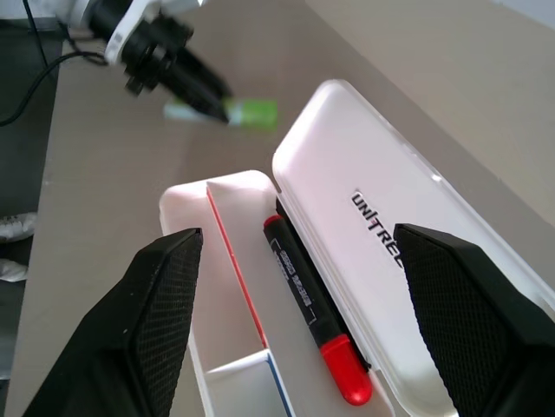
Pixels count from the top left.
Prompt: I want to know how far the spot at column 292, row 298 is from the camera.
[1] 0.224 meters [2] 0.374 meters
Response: 1

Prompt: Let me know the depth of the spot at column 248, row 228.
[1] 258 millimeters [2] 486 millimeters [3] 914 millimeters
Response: 1

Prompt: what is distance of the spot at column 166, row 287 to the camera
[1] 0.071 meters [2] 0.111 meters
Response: 1

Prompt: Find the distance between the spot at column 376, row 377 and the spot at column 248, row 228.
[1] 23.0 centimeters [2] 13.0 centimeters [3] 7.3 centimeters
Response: 2

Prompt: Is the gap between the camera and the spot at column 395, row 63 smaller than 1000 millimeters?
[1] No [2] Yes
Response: 2

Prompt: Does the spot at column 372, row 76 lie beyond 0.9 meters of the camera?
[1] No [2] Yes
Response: 1

